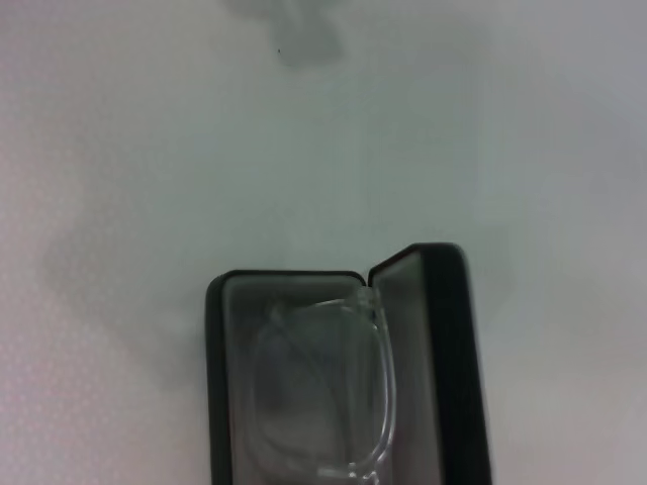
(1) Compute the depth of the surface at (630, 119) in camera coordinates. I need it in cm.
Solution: 37.2
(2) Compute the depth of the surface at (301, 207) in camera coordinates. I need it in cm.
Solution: 26.2
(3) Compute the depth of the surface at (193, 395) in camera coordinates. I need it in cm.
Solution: 22.6
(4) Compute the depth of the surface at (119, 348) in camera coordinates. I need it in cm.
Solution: 21.9
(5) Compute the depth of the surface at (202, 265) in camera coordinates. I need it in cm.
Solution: 23.6
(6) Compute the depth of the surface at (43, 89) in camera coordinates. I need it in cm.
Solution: 22.6
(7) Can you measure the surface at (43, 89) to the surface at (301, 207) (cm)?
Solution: 10.7
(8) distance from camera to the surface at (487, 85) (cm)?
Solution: 32.9
